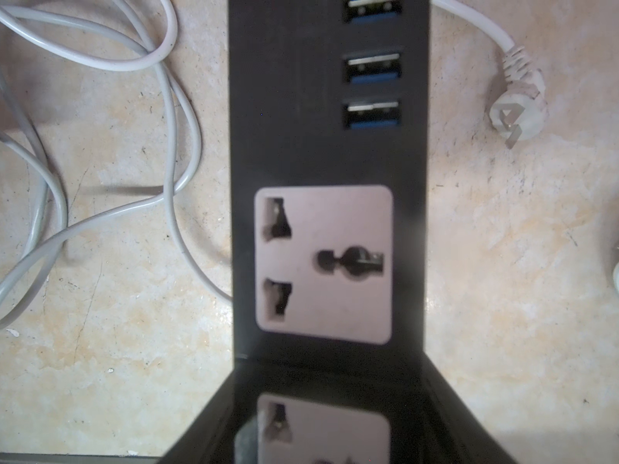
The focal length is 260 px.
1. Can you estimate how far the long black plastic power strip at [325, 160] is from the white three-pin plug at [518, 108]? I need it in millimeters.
about 191mm
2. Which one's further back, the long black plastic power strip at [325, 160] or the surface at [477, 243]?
the surface at [477, 243]
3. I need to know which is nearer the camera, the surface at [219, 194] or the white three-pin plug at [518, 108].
the white three-pin plug at [518, 108]
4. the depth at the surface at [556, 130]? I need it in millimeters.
about 182mm
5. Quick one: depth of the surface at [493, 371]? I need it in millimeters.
about 225mm
